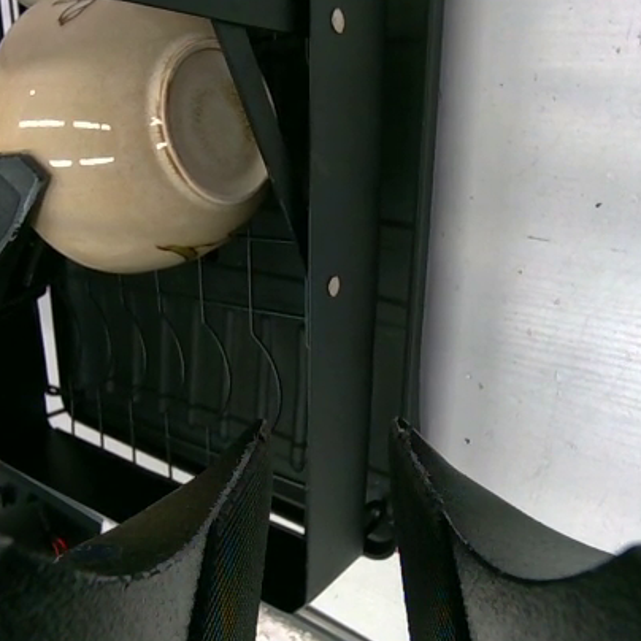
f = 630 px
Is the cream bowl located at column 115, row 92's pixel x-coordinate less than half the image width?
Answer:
yes
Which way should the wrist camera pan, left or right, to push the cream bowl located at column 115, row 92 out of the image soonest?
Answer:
right
